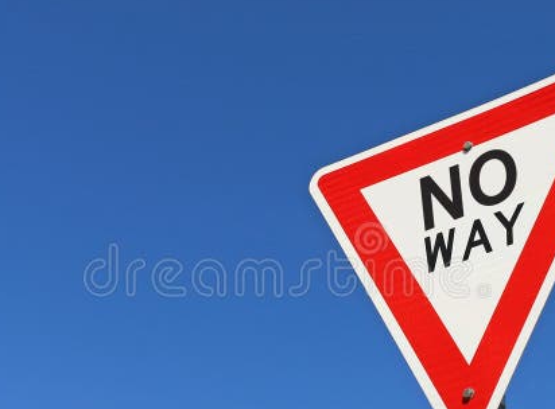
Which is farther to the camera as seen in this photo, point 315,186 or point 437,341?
point 315,186

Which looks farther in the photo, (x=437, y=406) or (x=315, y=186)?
(x=315, y=186)

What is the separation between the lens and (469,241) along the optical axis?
2481mm

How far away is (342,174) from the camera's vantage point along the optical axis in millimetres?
2854

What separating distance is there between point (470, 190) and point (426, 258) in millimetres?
228

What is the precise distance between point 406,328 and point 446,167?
482mm

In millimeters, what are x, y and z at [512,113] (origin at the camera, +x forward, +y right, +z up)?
(2577, 659, 254)

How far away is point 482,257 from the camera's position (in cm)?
244

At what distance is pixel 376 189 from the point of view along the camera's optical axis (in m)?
2.75

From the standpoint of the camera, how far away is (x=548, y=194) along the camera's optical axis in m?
2.42

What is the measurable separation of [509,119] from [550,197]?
28 centimetres

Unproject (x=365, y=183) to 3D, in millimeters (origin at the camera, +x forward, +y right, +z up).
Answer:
(2783, 268, 63)

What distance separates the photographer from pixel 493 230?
2.46 meters

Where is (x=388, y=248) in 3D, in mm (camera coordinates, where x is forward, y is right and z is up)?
(2619, 319, -125)

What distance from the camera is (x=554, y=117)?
2.50m

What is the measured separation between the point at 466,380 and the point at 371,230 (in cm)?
56

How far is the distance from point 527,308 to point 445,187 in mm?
449

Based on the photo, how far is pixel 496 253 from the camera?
2.43 metres

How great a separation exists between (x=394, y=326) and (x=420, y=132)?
23.3 inches

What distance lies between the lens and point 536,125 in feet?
8.27
